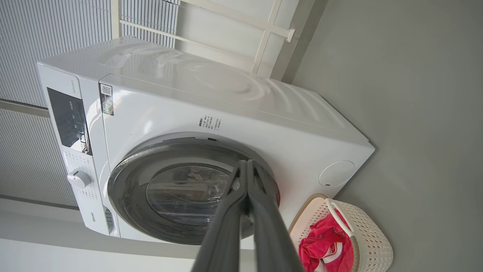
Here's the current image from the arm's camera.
open gripper how much for the white dial? Tell me briefly.
Best guess: 5.2 cm.
what's the real distance the white dial to the dark control panel
Answer in a sentence.
It comes to 16.9 cm.
Which has the larger distance to the camera, the white dial or the dark control panel? Answer in a sentence.
The white dial is further.
